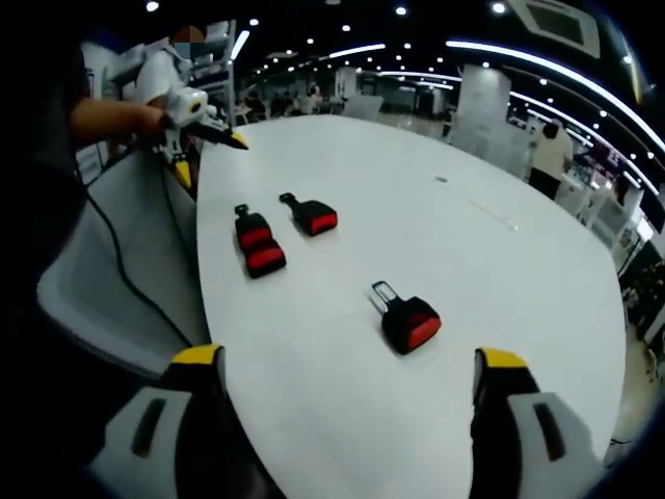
Q: depth from camera for pixel (182, 235)
Roughly is fine.
A: 12in.
Q: Given pixel (474, 173) and pixel (414, 119), return the one closer to the camera.
A: Pixel (474, 173).
Q: i need the depth for pixel (410, 331)
Roughly is fine.
A: 7in.
Q: Determine whether pixel (499, 188) or pixel (272, 413) is closer to the camera.
A: Pixel (272, 413).
Q: does pixel (498, 253) sit further than 20in away from the lens
Write 1 for yes and 0 for no.
A: 0
Q: Estimate how far pixel (498, 253) lies from pixel (499, 188) in the physical scene. Roughly is fine.
A: 17in.
